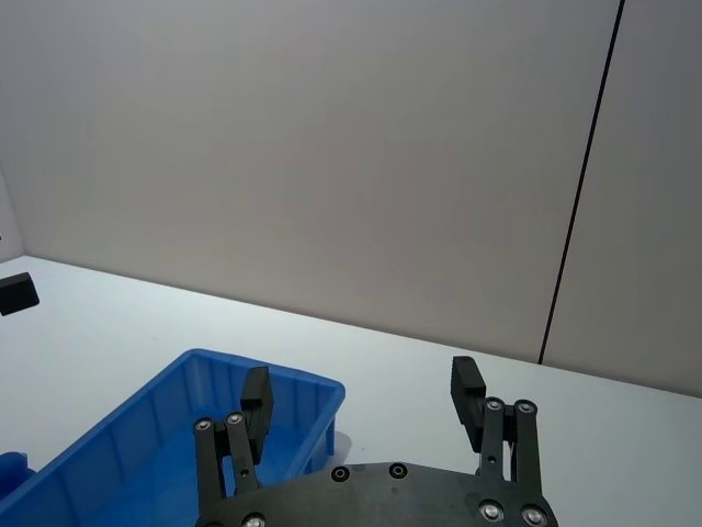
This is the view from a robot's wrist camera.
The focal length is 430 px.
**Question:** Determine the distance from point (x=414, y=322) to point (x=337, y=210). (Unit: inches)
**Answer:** about 7.6 inches

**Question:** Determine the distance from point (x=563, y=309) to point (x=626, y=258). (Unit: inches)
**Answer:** about 3.7 inches

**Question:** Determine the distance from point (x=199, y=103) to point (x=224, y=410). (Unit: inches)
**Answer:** about 16.7 inches

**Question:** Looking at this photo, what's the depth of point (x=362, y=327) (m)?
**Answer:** about 0.642 metres

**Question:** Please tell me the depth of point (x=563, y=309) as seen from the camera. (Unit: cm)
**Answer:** about 54.0 centimetres

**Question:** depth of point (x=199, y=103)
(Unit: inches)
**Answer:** about 24.3 inches

